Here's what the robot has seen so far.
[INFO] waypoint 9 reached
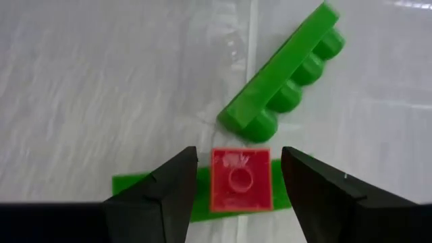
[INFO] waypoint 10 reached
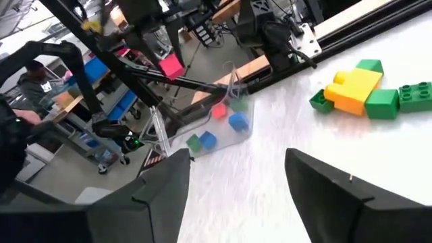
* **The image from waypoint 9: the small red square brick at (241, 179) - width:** 3.1 cm.
